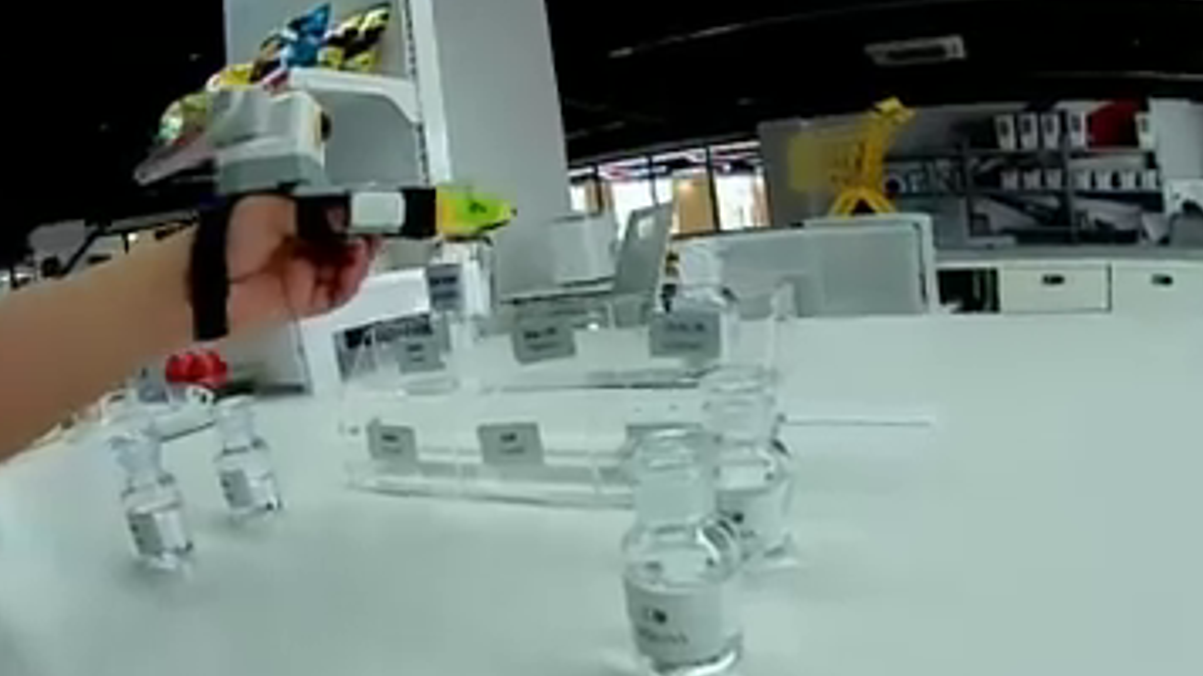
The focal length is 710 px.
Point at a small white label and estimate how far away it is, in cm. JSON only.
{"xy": [684, 626], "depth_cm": 24.3}
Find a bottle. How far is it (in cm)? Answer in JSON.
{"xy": [674, 559], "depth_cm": 24.4}
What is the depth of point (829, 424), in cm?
54.5
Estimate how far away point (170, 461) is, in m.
0.75
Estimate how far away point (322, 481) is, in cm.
58.4
